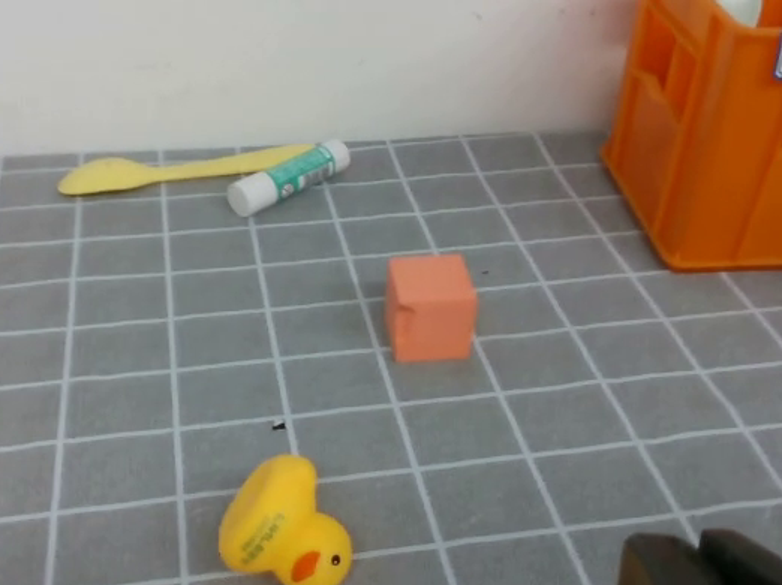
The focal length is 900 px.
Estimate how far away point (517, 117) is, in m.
0.613
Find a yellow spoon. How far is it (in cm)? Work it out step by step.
Position in the image: (114, 172)
Opposite edges: (62, 180), (297, 154)
Apparent size = √((297 - 62)² + (180 - 154)²) = 236 px
Physical size ≈ 14.6 cm
Distance from the camera = focal length · physical size / apparent size = 900 · 14.6 / 236 = 55.7 cm
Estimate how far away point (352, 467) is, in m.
0.386
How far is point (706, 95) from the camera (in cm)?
43.5
